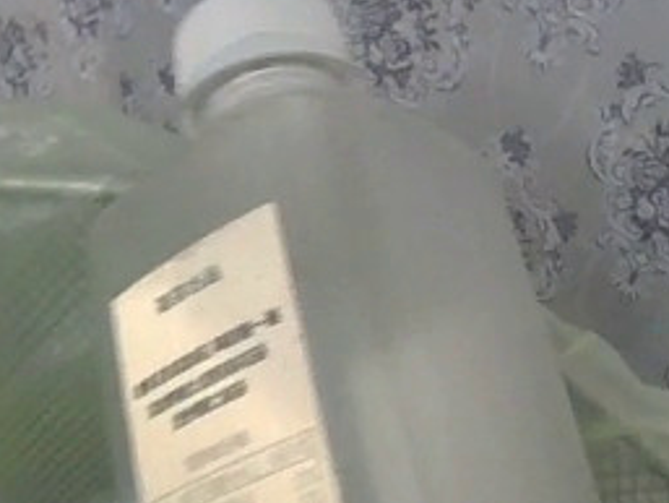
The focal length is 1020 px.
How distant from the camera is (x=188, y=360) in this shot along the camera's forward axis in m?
0.141

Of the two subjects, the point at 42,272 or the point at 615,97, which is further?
the point at 615,97

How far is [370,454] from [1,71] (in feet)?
1.632

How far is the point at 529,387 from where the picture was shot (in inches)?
5.53

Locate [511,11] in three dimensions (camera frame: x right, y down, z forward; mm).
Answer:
(58, -78, 333)

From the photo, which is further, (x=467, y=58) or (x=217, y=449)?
(x=467, y=58)

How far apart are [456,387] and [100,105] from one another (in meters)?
0.419

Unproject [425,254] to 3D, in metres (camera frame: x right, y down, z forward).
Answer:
(0.013, 0.000, 0.142)

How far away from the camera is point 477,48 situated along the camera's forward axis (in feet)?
1.143

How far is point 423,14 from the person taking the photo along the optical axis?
357 mm

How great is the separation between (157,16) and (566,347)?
1.054 ft

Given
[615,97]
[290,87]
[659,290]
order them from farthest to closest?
[659,290] → [615,97] → [290,87]

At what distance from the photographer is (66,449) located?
22.9cm

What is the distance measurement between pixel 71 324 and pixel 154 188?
0.213 feet

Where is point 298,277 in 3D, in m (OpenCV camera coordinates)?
(-0.005, 0.004, 0.135)

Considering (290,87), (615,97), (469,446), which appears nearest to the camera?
(469,446)

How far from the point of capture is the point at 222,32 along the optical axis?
0.167m

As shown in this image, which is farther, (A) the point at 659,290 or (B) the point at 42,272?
(A) the point at 659,290

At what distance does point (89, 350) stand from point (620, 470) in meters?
0.112

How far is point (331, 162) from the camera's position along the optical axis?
145mm

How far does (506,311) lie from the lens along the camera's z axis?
0.147 m

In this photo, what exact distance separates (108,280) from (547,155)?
0.733 feet

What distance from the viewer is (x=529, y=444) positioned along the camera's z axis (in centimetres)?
13.4
